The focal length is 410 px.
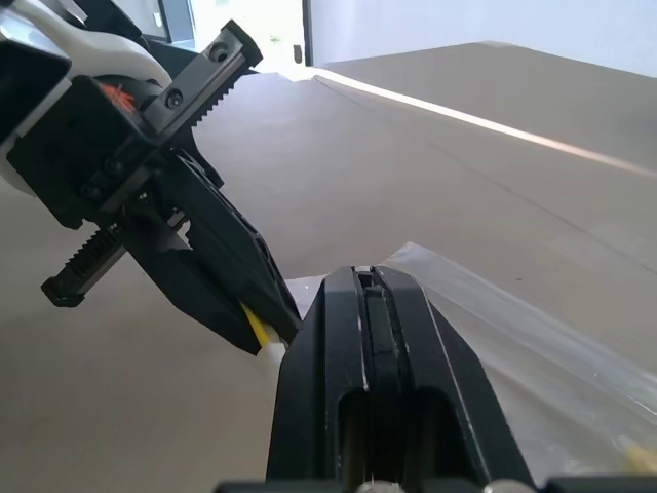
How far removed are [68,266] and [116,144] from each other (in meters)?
0.058

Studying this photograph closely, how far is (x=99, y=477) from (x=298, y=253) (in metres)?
0.142

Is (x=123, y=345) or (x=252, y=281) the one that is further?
(x=123, y=345)

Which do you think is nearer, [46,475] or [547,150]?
[46,475]

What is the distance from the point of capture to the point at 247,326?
0.125 m

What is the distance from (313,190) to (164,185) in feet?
0.576

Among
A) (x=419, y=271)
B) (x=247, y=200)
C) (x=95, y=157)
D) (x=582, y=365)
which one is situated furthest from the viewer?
(x=247, y=200)

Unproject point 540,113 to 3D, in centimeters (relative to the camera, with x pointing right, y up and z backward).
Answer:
(22.8, 14.0, -42.0)

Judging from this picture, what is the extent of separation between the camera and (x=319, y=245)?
245mm

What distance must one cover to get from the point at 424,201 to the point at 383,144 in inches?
4.22

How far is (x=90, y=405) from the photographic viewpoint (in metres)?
0.165

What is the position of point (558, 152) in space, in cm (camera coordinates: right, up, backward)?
(20.2, 8.1, -34.3)

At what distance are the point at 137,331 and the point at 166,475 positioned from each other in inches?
3.00

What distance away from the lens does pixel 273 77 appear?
570 mm

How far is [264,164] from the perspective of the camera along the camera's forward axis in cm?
34.0

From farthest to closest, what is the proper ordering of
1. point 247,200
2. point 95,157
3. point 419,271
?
point 247,200 → point 419,271 → point 95,157

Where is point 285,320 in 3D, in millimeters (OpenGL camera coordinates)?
(-12, -23, -123)

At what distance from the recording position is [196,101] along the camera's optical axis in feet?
0.423

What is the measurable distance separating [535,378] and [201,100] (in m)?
0.168

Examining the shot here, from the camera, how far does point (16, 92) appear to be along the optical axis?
0.361 feet

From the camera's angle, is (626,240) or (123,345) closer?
(123,345)

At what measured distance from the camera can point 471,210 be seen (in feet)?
0.895

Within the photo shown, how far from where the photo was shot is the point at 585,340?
181mm
